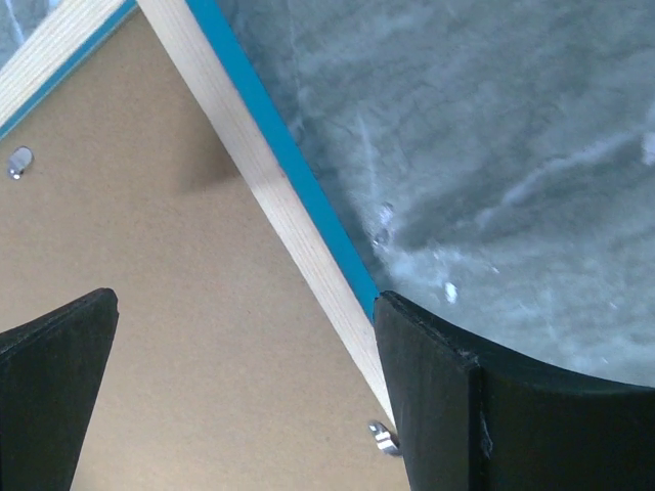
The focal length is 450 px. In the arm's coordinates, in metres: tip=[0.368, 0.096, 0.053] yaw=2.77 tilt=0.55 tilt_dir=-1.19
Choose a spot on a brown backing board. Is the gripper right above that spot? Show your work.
Brown backing board: pixel (236, 404)
Spot straight below the gripper: (279, 256)
Error right in the image ~ -0.022 m
Error up in the image ~ -0.091 m
Image right, in the arm's axes = (cos(yaw), sin(yaw)) = (cos(2.77), sin(2.77)) = (-0.932, 0.363)
Image up, in the arm's axes = (-sin(yaw), cos(yaw)) = (-0.363, -0.932)
Move = error right * image right + error up * image up = -0.022 * (-0.932, 0.363) + (-0.091) * (-0.363, -0.932) = (0.054, 0.077) m
Target = tip + move = (0.368, 0.096) + (0.054, 0.077) = (0.422, 0.173) m
Length of the move = sqrt(0.054**2 + 0.077**2) = 0.094 m
Lined up (within 0.02 m)? 0.094 >= 0.02, so no
